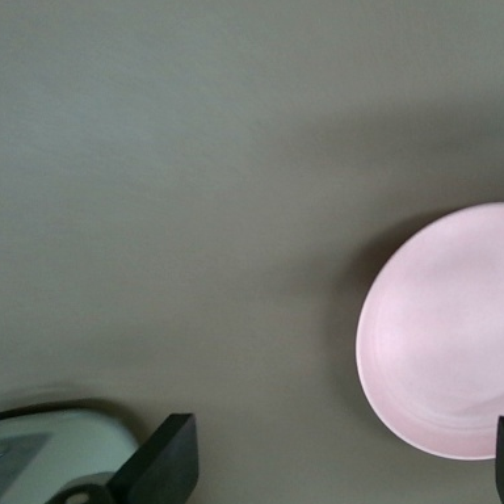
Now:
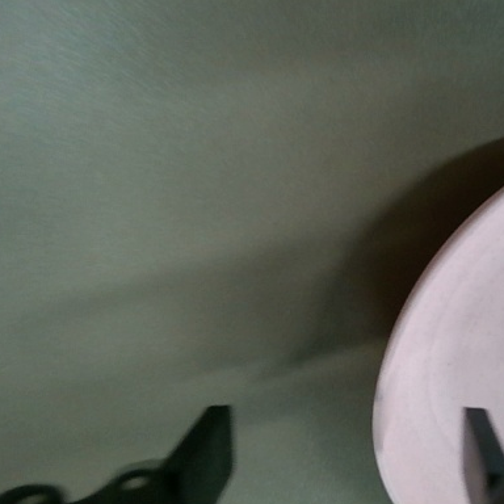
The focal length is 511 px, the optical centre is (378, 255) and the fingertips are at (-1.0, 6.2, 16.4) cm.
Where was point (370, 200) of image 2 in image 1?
[366, 234]
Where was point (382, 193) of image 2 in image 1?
[372, 231]
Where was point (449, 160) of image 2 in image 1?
[404, 218]
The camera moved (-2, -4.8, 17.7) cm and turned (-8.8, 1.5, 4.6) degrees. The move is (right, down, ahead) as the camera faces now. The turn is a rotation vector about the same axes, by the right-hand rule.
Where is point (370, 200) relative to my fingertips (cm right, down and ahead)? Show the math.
Match in image 1: (366, 234)
Lens distortion: too large to triangulate
Depth by eye ≈ 16.6 cm
Right of the camera = (x − centre x) × depth ÷ focal length = (370 − 378) × 16.6 ÷ 511 = -0.3 cm
Down from the camera = (y − centre y) × depth ÷ focal length = (200 − 255) × 16.6 ÷ 511 = -1.8 cm
Offset = (right, down, depth) − fingertips = (-0.3, -1.8, 16.6) − (-1.0, 6.2, 16.4) = (0.7, -8.0, 0.2) cm
Would closing now pinch that exact spot? no
